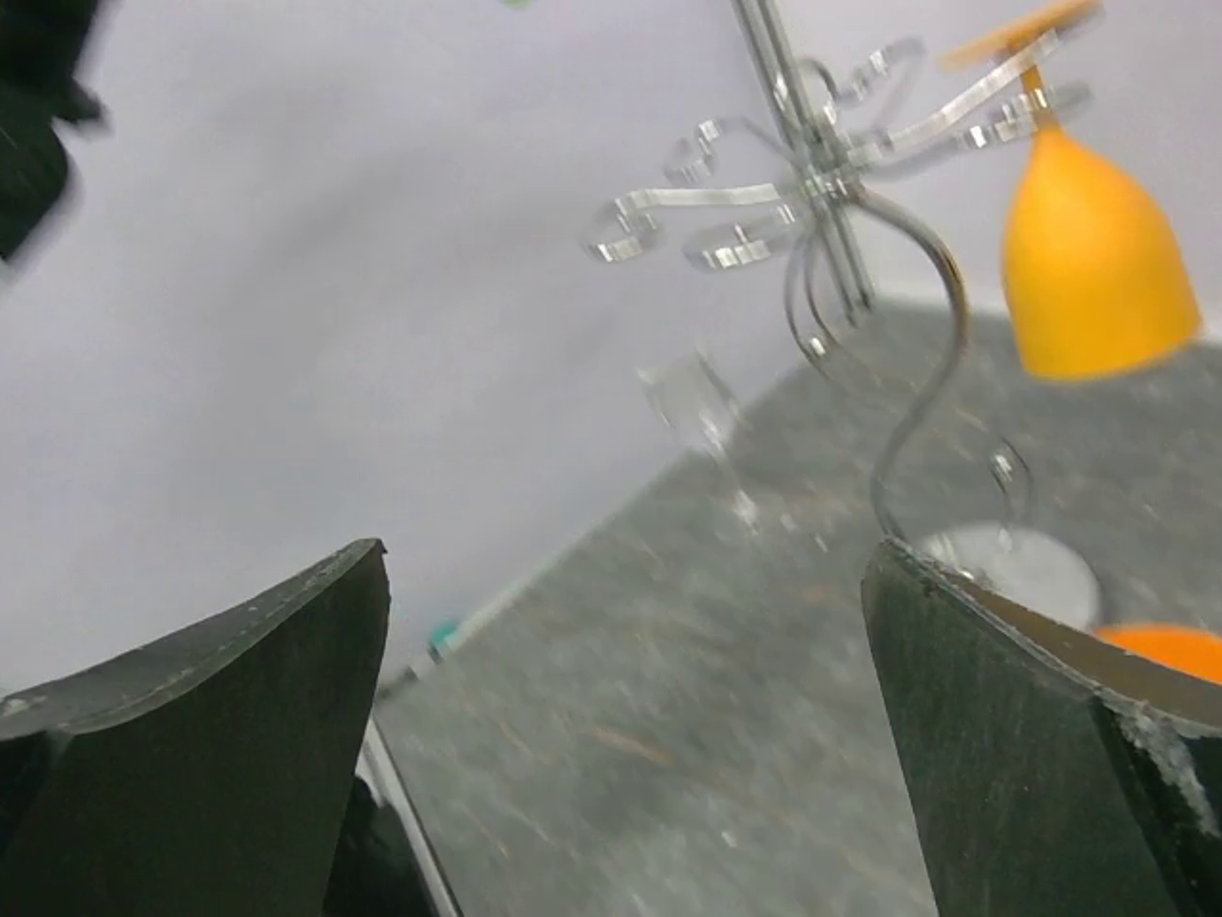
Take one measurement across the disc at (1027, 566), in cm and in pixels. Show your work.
True span ≈ 10.7 cm
Opposite edges: (953, 529), (1100, 603)
Span in pixels = √((1100 - 953)² + (603 - 529)²) = 165 px
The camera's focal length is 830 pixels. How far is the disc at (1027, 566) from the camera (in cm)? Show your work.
Distance = focal length × true span / span in pixels = 830 × 10.7 / 165 = 53.8 cm
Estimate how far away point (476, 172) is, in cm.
76.9
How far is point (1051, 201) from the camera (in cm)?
39.0
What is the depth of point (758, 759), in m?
0.536
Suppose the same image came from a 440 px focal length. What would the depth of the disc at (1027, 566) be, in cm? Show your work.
Distance = focal length × true span / span in pixels = 440 × 10.7 / 165 = 28.5 cm
